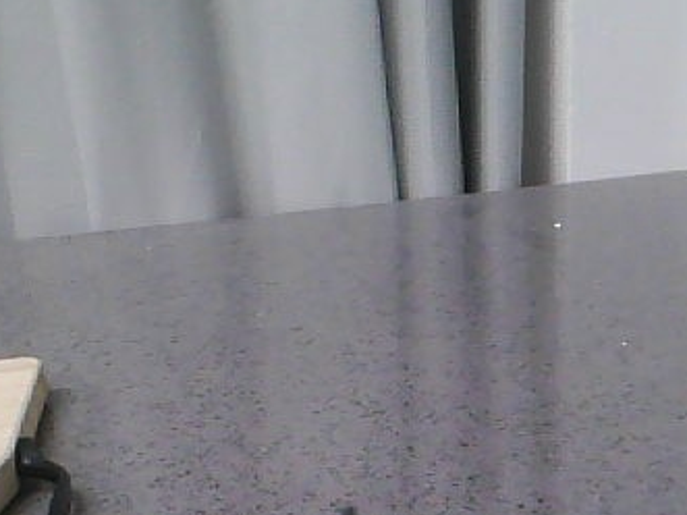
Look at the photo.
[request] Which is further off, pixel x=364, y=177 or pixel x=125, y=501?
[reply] pixel x=364, y=177
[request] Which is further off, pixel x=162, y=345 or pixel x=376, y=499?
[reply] pixel x=162, y=345
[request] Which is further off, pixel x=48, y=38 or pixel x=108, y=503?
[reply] pixel x=48, y=38
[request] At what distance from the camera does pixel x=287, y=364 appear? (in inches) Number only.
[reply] 18.8
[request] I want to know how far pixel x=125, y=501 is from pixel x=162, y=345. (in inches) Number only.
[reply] 6.5
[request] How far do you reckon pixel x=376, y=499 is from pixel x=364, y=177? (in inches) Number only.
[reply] 18.3
